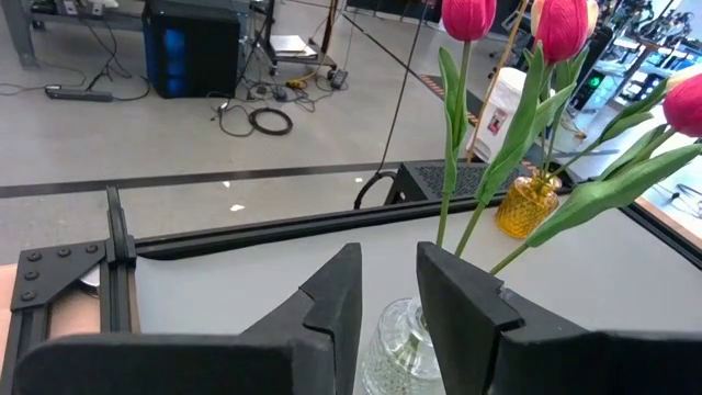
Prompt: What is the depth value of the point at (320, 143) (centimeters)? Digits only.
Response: 225.2

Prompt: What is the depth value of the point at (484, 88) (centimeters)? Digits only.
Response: 391.1

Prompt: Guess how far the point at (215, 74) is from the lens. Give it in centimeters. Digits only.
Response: 221.4

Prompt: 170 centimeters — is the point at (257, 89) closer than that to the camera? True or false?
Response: False.

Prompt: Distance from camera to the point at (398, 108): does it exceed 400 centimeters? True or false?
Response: False.

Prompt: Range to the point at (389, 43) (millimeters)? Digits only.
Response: 4368

